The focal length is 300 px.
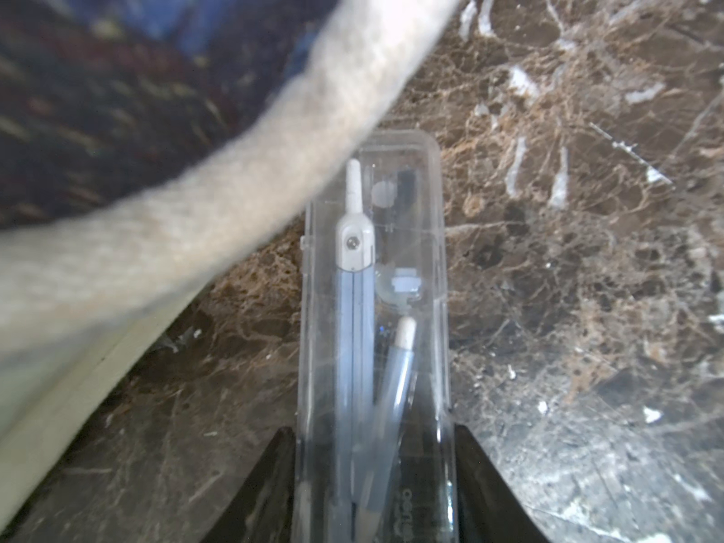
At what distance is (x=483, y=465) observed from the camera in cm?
6.9

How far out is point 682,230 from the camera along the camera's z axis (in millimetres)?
104

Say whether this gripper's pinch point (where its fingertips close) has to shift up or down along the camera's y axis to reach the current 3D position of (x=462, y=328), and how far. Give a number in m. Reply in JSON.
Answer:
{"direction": "up", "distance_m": 0.032}

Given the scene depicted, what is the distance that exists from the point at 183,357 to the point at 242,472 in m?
0.042

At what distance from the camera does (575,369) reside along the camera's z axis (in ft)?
0.323

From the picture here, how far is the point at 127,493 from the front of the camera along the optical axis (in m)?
0.103

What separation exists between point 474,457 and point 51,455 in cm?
13.5

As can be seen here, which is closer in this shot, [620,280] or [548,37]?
[620,280]

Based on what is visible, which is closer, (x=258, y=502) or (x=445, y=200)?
(x=258, y=502)

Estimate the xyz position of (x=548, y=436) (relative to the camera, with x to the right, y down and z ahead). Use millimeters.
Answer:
(60, 50, 96)

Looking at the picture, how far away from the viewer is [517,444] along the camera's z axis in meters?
0.096

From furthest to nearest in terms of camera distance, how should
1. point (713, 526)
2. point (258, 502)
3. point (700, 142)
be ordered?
point (700, 142) > point (713, 526) > point (258, 502)

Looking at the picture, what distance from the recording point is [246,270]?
0.114 metres

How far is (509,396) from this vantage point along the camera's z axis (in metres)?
0.099

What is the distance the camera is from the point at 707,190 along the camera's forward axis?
0.106 metres

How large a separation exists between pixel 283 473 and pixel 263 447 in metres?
0.036

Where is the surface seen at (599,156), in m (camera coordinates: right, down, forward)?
(0.089, -0.040, 0.111)

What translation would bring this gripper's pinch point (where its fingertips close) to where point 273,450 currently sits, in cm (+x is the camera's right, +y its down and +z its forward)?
(-2.4, -0.9, -2.0)

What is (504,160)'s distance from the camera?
11.4cm

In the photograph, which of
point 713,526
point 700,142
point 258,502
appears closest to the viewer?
point 258,502

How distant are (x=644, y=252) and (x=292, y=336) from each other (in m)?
0.126

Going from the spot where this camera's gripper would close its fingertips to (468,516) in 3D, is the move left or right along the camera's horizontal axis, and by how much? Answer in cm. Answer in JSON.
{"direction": "right", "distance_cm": 2.0}

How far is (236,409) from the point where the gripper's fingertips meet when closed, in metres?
0.047

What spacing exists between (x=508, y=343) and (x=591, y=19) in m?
0.131

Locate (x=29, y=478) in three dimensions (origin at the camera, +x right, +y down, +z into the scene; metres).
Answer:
(-0.110, 0.064, 0.103)

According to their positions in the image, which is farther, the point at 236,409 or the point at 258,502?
the point at 236,409

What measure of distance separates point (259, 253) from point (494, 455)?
0.338 ft
